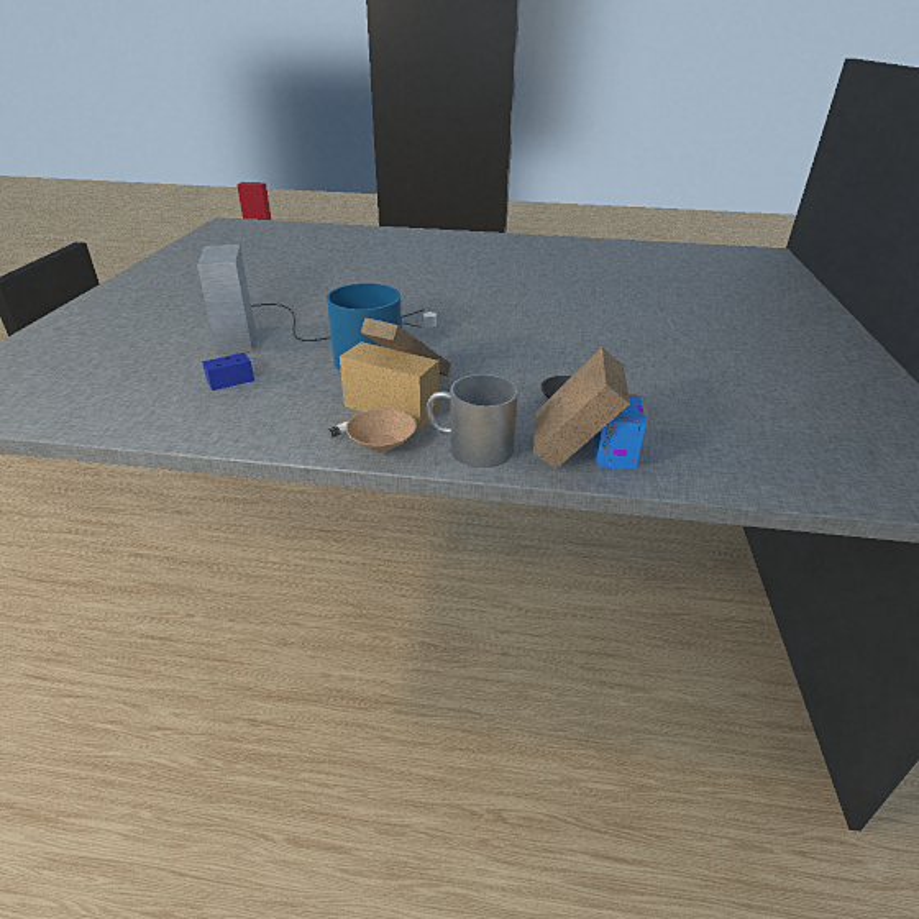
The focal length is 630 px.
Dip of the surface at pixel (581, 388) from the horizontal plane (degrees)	54
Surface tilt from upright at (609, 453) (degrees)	0
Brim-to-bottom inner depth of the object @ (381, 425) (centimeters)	3
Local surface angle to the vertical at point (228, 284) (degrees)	1
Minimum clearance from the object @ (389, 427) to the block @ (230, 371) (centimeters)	25
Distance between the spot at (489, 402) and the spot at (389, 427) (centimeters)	15
